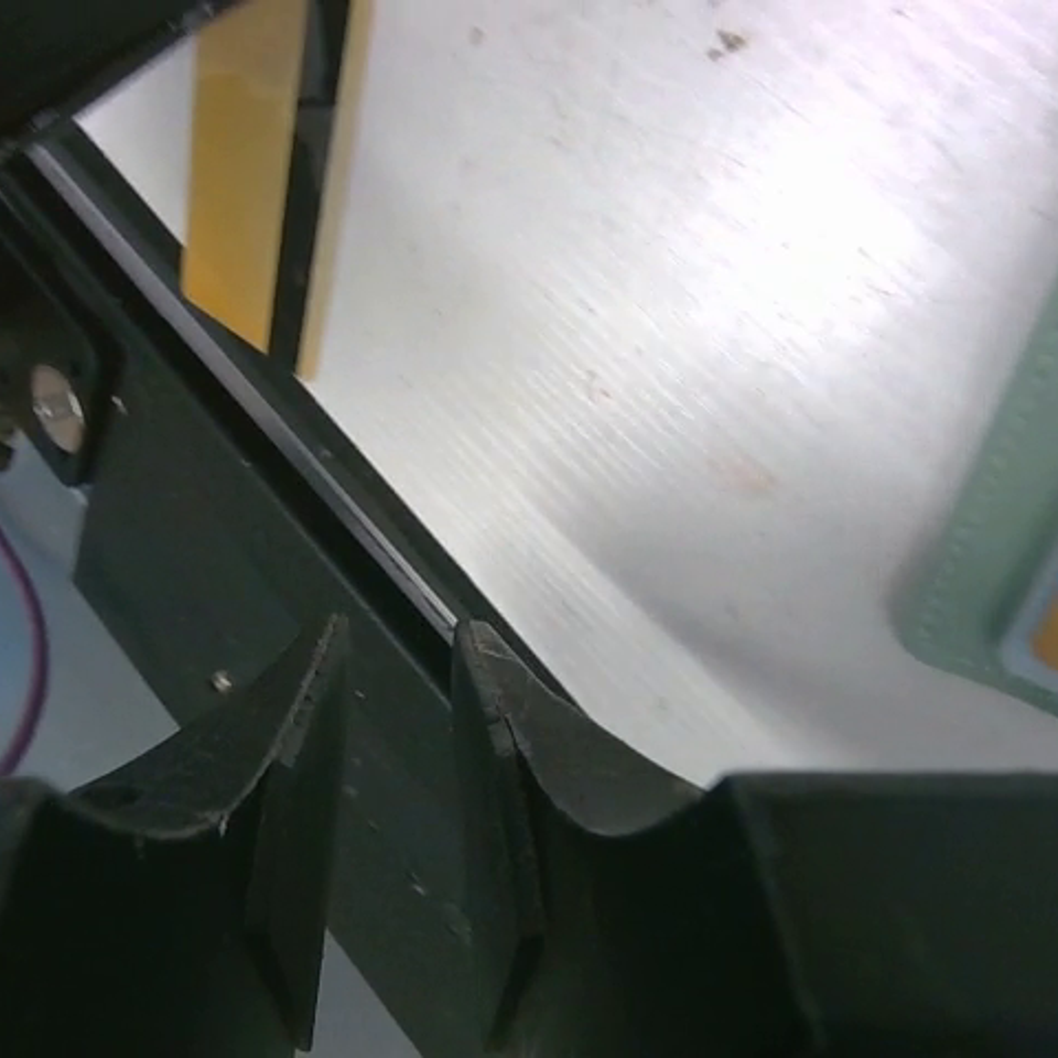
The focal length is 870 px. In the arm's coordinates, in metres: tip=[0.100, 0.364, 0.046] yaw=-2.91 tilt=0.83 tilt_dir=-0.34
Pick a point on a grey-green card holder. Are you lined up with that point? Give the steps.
Grey-green card holder: at (1017, 530)
Spot straight below the gripper: (551, 545)
Gap right in the image ≈ 0.076 m
Gap up in the image ≈ 0.032 m
Image right, in the arm's axes = (cos(yaw), sin(yaw)) = (cos(-2.91), sin(-2.91)) = (-0.973, -0.230)
Image up, in the arm's axes = (-sin(yaw), cos(yaw)) = (0.230, -0.973)
Move = gap right × image right + gap up × image up = 0.076 × (-0.973, -0.230) + 0.032 × (0.230, -0.973) = (-0.067, -0.049) m
Target = tip + move = (0.100, 0.364) + (-0.067, -0.049) = (0.033, 0.315) m
Distance to move = √((-0.067)² + (-0.049)²) = 0.083 m
Lined up (within 0.02 m)? 0.083 ≥ 0.02, so no
